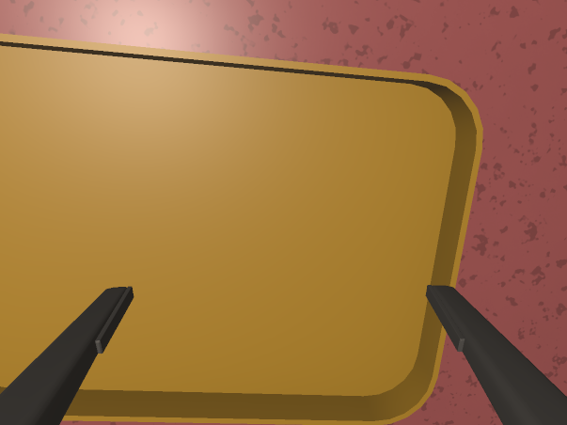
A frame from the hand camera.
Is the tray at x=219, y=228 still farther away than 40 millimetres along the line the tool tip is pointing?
Yes
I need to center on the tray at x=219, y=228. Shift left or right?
Left
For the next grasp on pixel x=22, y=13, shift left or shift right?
Left
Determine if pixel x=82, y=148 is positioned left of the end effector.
Yes
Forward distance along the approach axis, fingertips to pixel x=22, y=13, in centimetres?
8.8 centimetres
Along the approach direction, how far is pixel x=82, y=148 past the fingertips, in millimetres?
77 millimetres
